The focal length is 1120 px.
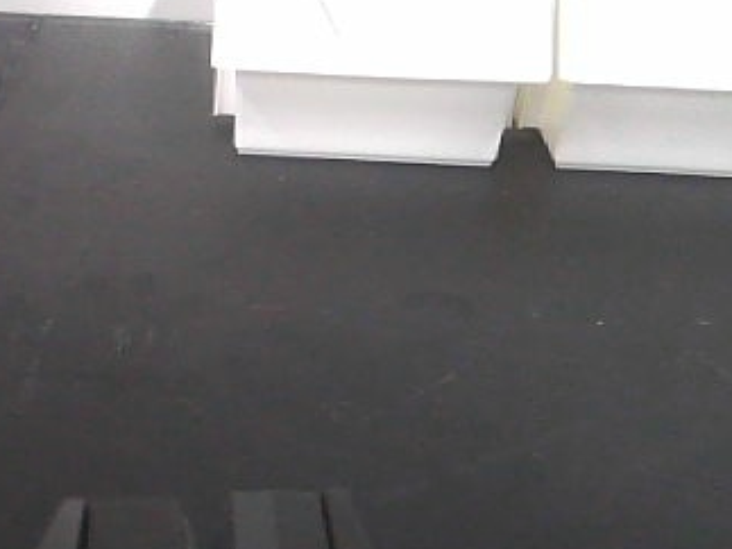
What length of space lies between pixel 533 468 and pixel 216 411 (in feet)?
0.345

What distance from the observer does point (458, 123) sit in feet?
1.807

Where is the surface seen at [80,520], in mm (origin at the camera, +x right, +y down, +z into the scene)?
(-27, 23, 103)

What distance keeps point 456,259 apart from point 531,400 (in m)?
0.095

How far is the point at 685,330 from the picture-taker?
457 mm

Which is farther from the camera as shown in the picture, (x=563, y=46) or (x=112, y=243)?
(x=563, y=46)

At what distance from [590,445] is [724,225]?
189 millimetres

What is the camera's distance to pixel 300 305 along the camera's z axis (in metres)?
0.440

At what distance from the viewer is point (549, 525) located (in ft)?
1.155

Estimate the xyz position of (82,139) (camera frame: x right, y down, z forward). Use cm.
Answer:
(-14.3, -6.9, 55.5)

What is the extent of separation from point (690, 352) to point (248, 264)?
0.173 meters

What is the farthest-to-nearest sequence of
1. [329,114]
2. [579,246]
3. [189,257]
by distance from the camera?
[329,114] → [579,246] → [189,257]

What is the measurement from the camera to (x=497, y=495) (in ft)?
1.182

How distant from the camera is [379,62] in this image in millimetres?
520

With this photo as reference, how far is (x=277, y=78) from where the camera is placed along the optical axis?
0.530m

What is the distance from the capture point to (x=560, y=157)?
1.875 ft

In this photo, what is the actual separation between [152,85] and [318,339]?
260 mm

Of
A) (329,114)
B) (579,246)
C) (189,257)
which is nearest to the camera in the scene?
(189,257)

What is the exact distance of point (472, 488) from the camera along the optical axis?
361mm

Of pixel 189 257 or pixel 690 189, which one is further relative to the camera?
pixel 690 189

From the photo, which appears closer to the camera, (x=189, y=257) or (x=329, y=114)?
(x=189, y=257)

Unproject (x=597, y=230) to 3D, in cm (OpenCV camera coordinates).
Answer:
(10.1, -2.0, 52.0)

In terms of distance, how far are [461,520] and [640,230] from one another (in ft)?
0.720
